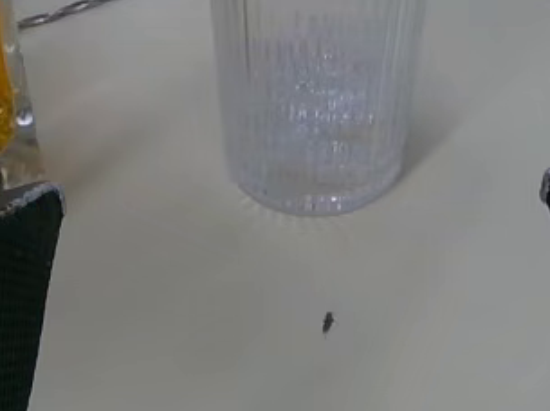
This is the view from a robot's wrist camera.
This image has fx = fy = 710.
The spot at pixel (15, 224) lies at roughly 8.3 centimetres from the camera.
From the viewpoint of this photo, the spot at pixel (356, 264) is 23.3 centimetres away.
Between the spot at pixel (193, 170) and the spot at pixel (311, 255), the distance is 5.7 centimetres.
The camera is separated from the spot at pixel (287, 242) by 23.9 centimetres.
